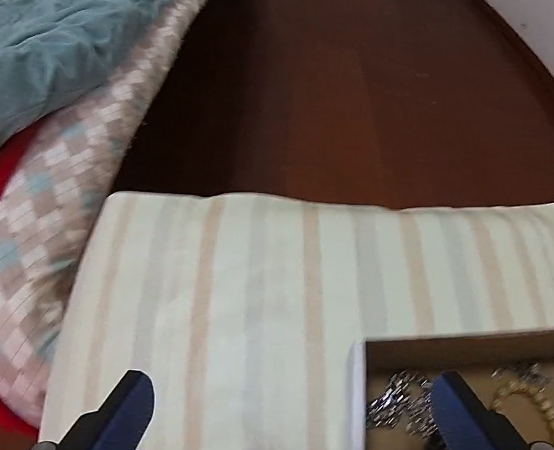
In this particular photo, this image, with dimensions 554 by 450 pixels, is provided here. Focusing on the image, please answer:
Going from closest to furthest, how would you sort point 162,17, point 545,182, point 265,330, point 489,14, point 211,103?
point 265,330 → point 162,17 → point 545,182 → point 211,103 → point 489,14

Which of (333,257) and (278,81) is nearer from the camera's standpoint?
(333,257)

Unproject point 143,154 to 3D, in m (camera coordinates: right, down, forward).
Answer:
(-0.384, -0.212, 1.018)

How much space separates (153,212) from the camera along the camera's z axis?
326 millimetres

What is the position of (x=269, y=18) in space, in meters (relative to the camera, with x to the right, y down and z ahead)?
(-0.041, -0.930, 1.483)

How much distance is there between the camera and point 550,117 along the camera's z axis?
102.1cm

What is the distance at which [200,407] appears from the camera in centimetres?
22.4

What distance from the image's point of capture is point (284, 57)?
1255mm

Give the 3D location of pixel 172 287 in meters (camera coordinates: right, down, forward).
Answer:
(-0.082, 0.048, 0.279)

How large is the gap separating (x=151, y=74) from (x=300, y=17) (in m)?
1.192

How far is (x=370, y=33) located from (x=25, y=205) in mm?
1417

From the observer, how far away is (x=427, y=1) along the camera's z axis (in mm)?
1573

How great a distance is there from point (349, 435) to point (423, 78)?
1.222m

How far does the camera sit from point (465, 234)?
280 millimetres

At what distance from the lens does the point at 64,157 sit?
37.4 centimetres

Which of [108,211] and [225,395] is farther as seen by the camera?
[108,211]

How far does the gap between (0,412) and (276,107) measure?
39.80 inches

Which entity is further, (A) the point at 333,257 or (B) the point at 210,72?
(B) the point at 210,72

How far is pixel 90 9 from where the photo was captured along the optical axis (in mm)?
430

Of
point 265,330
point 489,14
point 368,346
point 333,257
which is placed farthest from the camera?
point 489,14

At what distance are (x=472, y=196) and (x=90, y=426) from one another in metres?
0.952

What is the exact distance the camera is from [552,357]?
0.205 m

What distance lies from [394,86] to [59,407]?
3.941 ft
